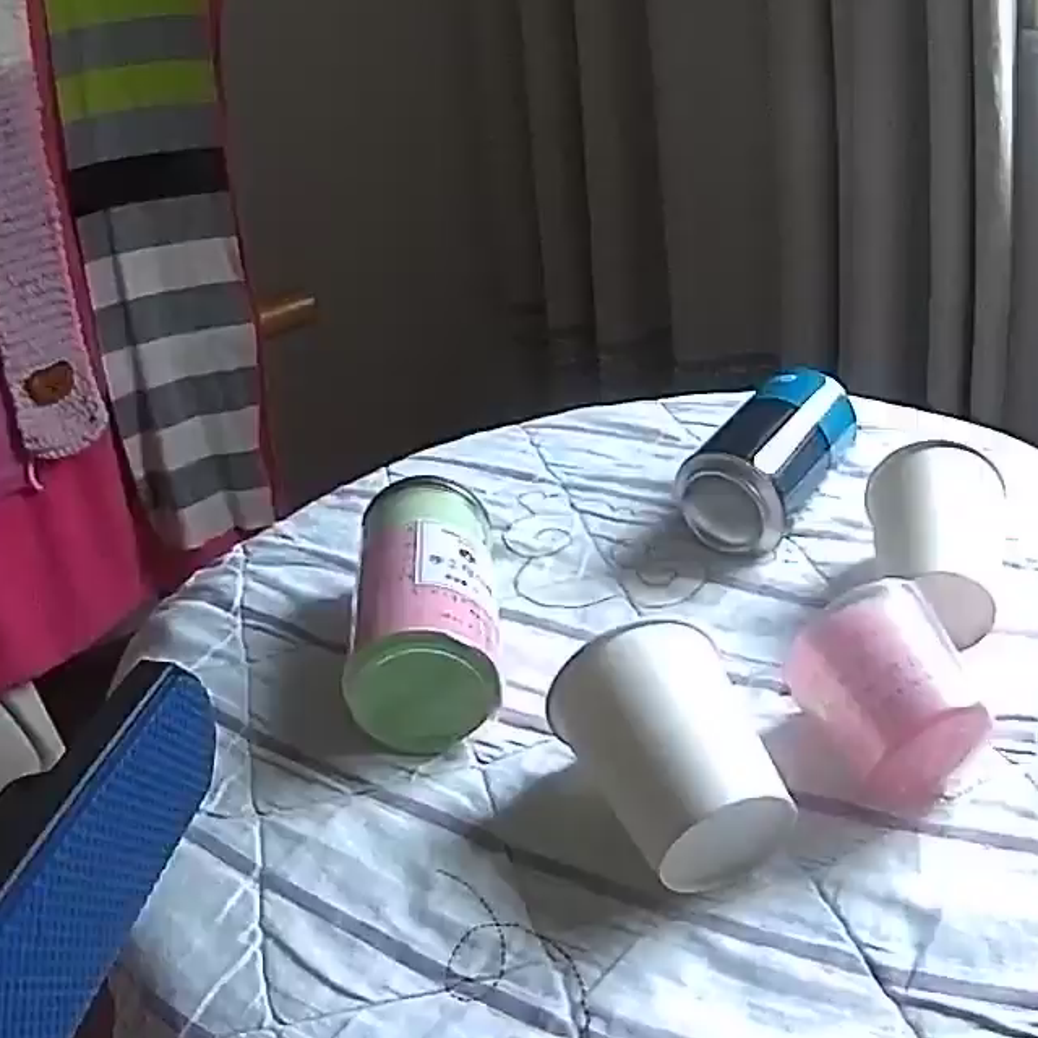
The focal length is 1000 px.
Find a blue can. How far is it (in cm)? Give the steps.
Position in the image: (769, 458)
Opposite edges: (727, 422), (807, 500)
Size in pixels = √((807 − 727)² + (500 − 422)²) = 112 px
Actual size ≈ 5.8 cm
Distance = focal length × actual size ÷ size in pixels = 1000 × 5.8 ÷ 112 = 51.8 cm
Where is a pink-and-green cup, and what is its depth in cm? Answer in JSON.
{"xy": [425, 628], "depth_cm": 37.7}
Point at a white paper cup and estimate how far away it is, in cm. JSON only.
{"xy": [669, 758], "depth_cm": 31.7}
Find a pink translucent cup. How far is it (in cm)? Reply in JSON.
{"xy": [887, 693], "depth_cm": 33.7}
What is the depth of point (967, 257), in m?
0.99
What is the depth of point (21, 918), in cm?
6.7
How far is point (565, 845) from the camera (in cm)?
34.2
